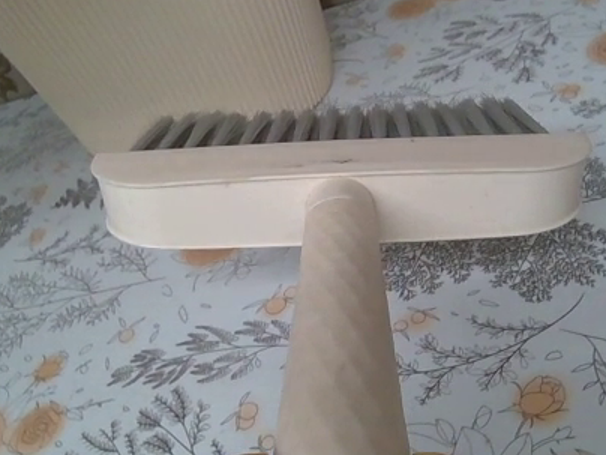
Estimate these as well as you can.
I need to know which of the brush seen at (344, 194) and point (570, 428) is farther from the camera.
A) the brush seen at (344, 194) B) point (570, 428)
B)

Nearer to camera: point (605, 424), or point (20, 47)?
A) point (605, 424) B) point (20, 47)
A)

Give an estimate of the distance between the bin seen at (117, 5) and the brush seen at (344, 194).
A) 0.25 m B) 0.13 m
A)

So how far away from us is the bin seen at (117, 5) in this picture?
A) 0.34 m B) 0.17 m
A)

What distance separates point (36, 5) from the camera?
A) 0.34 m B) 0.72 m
A)

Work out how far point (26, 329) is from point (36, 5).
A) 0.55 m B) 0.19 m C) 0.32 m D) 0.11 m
B)

